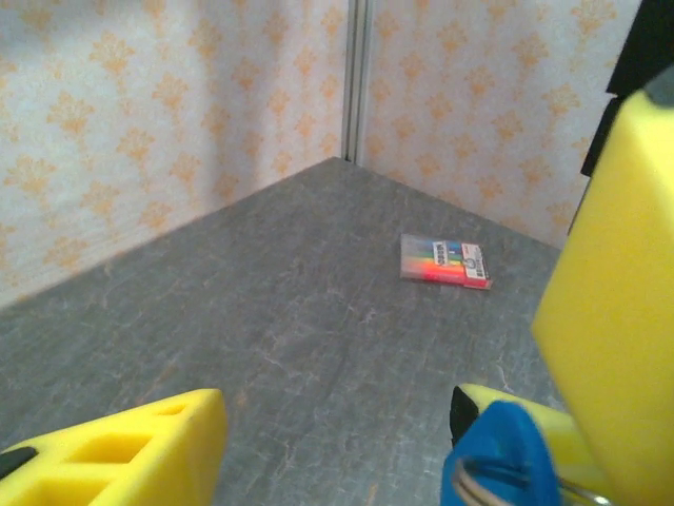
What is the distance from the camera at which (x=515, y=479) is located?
0.202 feet

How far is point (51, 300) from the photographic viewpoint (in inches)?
22.53

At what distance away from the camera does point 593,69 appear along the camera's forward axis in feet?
2.03

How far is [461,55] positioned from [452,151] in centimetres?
17.8

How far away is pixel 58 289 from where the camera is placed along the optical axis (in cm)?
59.2

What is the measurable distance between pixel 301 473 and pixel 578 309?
416mm

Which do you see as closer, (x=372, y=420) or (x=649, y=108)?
(x=649, y=108)

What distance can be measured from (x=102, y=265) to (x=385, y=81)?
64.3 centimetres

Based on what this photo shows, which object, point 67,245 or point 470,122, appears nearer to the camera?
point 67,245

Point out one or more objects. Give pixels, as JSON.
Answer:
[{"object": "keyring", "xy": [492, 463]}]

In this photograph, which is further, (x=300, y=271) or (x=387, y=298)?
(x=300, y=271)

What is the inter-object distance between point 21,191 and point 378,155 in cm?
68.7

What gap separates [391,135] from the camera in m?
0.92

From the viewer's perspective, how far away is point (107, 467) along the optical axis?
0.06 meters

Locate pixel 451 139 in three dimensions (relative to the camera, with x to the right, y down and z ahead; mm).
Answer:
(239, -228, 826)

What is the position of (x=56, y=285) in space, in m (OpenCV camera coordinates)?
(-0.401, 0.045, 0.598)

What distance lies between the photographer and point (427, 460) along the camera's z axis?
0.42 metres

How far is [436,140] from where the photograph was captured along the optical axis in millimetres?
847
